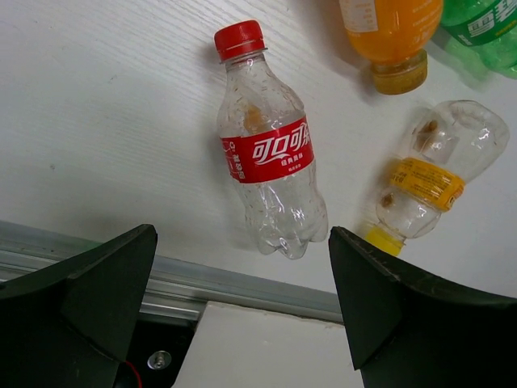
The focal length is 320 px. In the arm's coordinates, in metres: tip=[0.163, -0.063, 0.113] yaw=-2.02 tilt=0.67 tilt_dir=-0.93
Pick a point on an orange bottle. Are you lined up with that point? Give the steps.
Orange bottle: pixel (388, 31)
Spot straight below the gripper: (198, 180)
Gap right in the image ≈ 0.119 m
Gap up in the image ≈ 0.102 m
Image right, in the arm's axes = (cos(yaw), sin(yaw)) = (cos(-2.02), sin(-2.02)) = (-0.434, -0.901)
Image up, in the arm's axes = (-sin(yaw), cos(yaw)) = (0.901, -0.434)
Move = gap right * image right + gap up * image up = 0.119 * (-0.434, -0.901) + 0.102 * (0.901, -0.434) = (0.040, -0.151) m
Goal = tip + move = (0.163, -0.063) + (0.040, -0.151) = (0.203, -0.214) m
Distance to move = sqrt(0.040^2 + (-0.151)^2) = 0.156 m
Lined up (within 0.02 m)? 0.156 >= 0.02, so no
